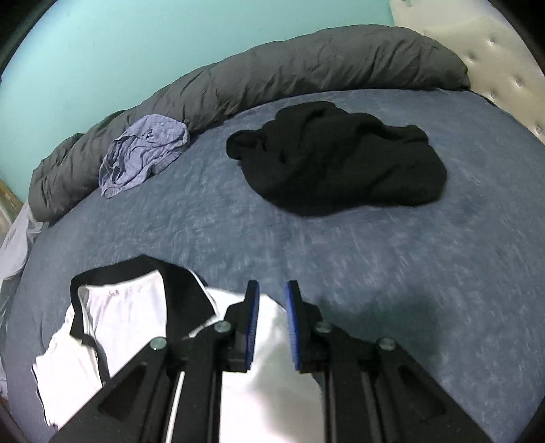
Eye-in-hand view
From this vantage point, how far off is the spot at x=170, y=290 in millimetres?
About 175 mm
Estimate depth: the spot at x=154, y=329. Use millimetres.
About 171 mm
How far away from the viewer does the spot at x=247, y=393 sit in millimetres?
About 119 mm
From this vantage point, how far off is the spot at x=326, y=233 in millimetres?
About 204 mm
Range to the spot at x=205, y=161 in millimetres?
About 371 mm
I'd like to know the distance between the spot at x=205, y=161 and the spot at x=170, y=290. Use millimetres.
About 275 mm
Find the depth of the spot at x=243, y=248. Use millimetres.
About 219 mm
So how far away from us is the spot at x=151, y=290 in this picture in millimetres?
About 201 mm
